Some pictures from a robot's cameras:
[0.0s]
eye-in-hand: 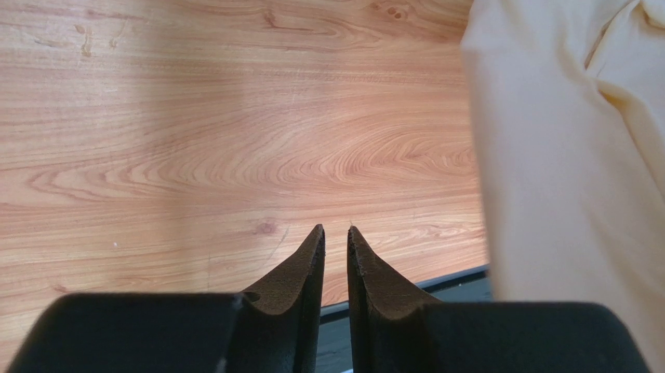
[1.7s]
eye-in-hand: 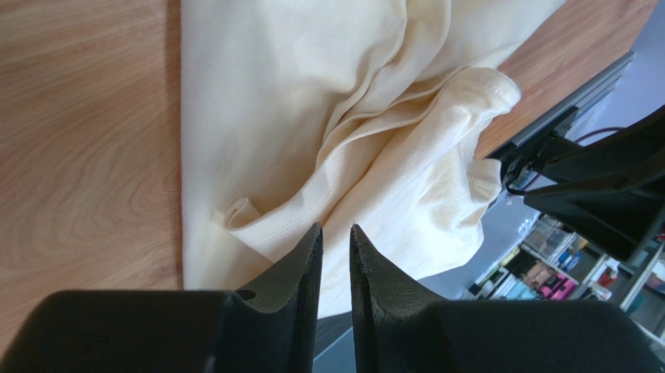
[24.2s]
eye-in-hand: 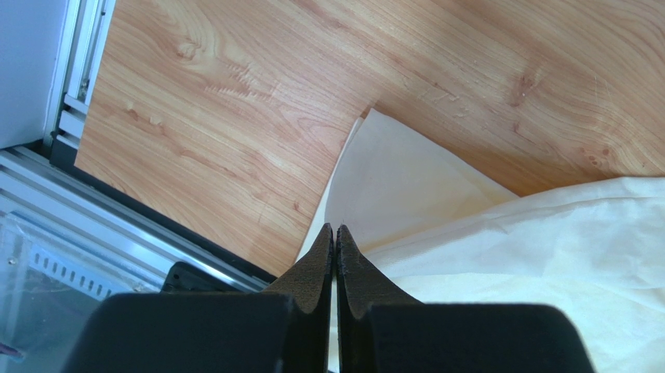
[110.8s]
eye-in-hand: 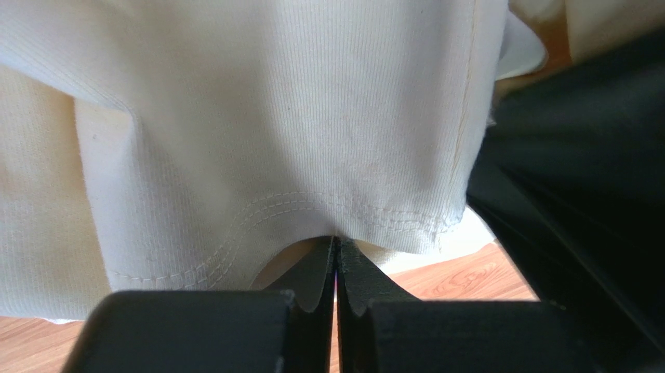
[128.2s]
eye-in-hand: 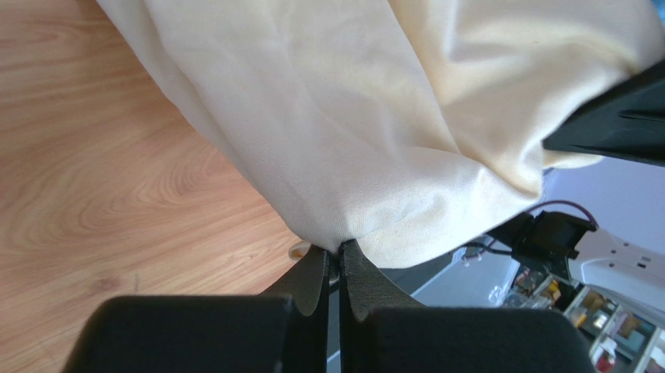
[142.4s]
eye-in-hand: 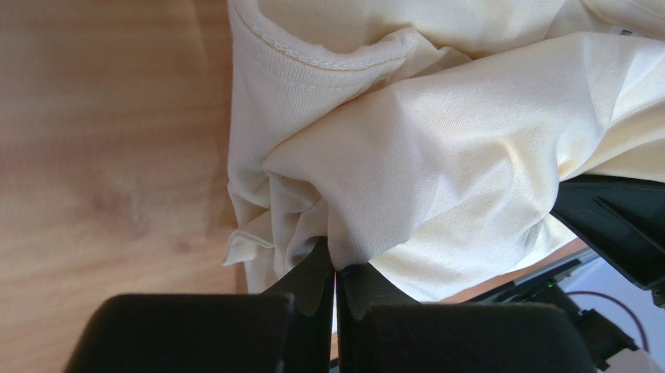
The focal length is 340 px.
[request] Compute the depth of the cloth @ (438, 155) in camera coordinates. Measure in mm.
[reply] The cloth @ (438, 155) is at a depth of 121 mm.
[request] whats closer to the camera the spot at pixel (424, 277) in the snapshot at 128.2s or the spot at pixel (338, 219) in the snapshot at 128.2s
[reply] The nearer to the camera, of the spot at pixel (424, 277) in the snapshot at 128.2s and the spot at pixel (338, 219) in the snapshot at 128.2s, is the spot at pixel (338, 219) in the snapshot at 128.2s.
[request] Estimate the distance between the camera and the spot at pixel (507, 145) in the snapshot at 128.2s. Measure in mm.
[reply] Judging by eye, the spot at pixel (507, 145) in the snapshot at 128.2s is 171 mm from the camera.
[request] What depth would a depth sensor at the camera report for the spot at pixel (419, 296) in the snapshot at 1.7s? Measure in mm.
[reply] The spot at pixel (419, 296) in the snapshot at 1.7s appears at a camera distance of 77 mm.
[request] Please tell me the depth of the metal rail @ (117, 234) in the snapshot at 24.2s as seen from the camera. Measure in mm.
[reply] The photo places the metal rail @ (117, 234) in the snapshot at 24.2s at a depth of 369 mm.
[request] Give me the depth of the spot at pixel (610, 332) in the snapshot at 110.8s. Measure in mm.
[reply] The photo places the spot at pixel (610, 332) in the snapshot at 110.8s at a depth of 79 mm.
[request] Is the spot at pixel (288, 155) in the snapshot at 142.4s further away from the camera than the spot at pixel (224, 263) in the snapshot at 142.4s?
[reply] No
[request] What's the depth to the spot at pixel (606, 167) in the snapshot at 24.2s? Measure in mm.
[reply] From where the picture was taken, the spot at pixel (606, 167) in the snapshot at 24.2s is about 284 mm away.
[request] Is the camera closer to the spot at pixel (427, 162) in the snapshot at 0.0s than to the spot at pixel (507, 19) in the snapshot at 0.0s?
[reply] No
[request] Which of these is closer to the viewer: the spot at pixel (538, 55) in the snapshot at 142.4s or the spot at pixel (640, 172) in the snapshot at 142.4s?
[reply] Between the spot at pixel (640, 172) in the snapshot at 142.4s and the spot at pixel (538, 55) in the snapshot at 142.4s, the nearer to the camera turns out to be the spot at pixel (538, 55) in the snapshot at 142.4s.
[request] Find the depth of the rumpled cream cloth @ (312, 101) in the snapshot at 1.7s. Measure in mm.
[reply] The rumpled cream cloth @ (312, 101) in the snapshot at 1.7s sits 170 mm from the camera.
